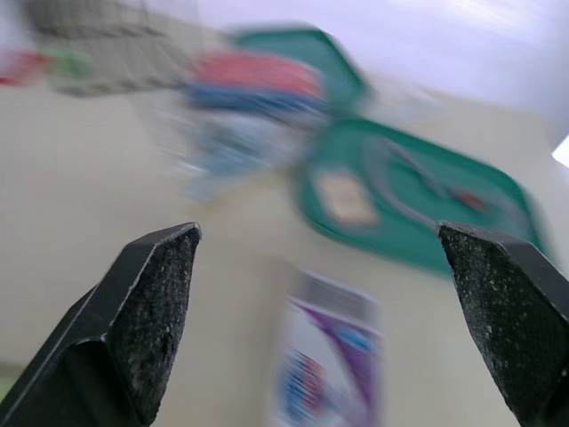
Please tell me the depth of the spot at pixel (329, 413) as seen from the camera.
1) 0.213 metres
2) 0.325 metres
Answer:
1
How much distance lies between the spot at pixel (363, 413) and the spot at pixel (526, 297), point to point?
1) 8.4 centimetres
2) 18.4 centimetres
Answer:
2
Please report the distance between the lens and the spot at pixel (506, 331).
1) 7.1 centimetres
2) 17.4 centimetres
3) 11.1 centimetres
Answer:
1
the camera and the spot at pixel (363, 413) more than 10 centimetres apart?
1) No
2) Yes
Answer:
2
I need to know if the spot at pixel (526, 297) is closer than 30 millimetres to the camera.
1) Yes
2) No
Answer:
2
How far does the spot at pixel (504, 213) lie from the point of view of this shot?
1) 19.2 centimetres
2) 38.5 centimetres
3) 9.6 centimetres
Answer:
2
